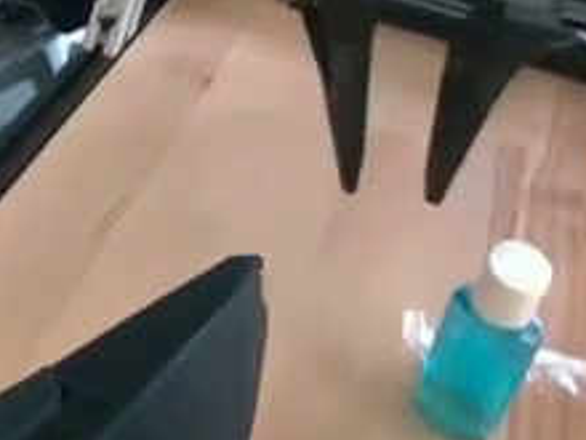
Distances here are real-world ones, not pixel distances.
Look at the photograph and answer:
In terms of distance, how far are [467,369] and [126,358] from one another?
0.821 ft

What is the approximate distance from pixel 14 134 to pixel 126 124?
0.05 m

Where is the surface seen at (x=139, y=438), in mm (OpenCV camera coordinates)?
(-12, 17, 74)

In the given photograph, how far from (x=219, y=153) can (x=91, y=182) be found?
0.06 metres

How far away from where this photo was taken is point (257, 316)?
0.11 metres

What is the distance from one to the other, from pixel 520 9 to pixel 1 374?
9.03 inches

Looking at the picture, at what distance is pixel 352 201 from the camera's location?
42.3 cm

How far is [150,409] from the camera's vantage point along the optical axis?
0.248 feet

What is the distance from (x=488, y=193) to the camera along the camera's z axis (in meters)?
0.44

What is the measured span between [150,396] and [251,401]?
31 millimetres

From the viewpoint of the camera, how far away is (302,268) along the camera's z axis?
39.0 cm

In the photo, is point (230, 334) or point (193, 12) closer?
point (230, 334)

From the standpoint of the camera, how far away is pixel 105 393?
0.07 metres

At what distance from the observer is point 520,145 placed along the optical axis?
46.9 centimetres

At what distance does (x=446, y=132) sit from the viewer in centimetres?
30.6

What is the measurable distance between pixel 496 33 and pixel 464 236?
5.79 inches

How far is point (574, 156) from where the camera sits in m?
0.47

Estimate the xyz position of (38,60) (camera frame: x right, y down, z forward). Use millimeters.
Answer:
(-406, -263, 1451)

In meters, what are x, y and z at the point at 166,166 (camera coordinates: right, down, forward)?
(-0.058, -0.026, 0.424)

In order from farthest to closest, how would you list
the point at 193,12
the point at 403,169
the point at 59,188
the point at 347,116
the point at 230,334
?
1. the point at 193,12
2. the point at 403,169
3. the point at 59,188
4. the point at 347,116
5. the point at 230,334

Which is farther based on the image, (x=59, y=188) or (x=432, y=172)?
(x=59, y=188)

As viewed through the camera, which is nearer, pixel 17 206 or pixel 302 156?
pixel 17 206

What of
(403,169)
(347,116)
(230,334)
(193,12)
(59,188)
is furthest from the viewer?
(193,12)
